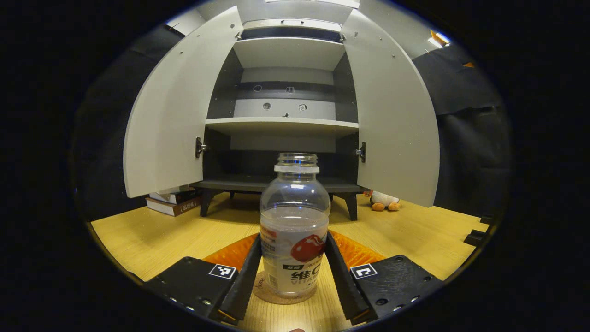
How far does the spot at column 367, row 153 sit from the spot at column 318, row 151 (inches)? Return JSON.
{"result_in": 10.9}
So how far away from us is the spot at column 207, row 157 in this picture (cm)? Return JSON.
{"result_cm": 38.2}
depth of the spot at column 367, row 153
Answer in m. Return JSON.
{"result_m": 0.356}
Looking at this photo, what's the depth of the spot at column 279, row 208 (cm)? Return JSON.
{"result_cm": 9.9}
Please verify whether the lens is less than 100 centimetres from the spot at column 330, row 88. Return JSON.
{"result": true}
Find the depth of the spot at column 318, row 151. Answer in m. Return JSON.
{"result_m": 0.613}
